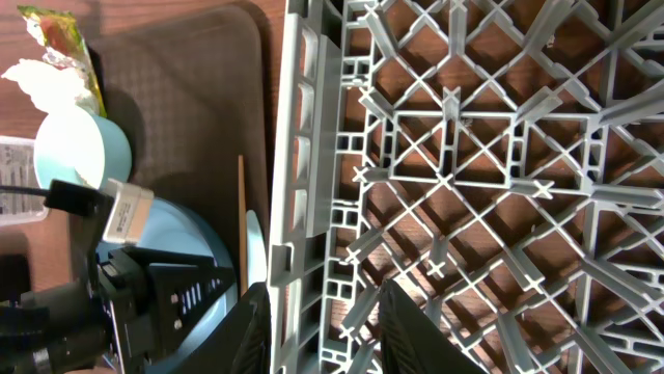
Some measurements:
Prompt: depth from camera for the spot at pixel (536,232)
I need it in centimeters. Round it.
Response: The depth is 26 centimeters.

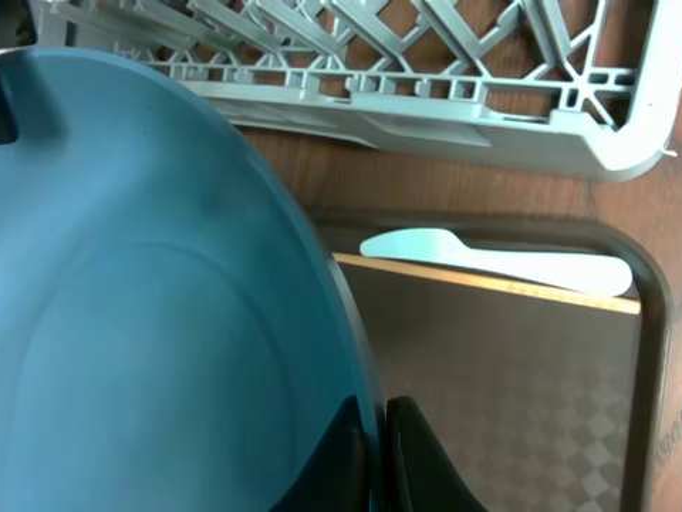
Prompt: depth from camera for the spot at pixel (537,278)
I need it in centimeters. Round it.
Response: The depth is 26 centimeters.

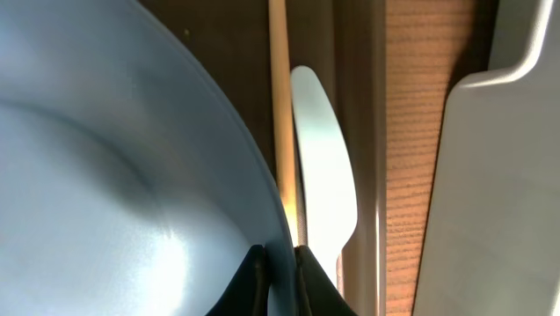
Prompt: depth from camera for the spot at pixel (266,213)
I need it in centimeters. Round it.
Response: The depth is 9 centimeters.

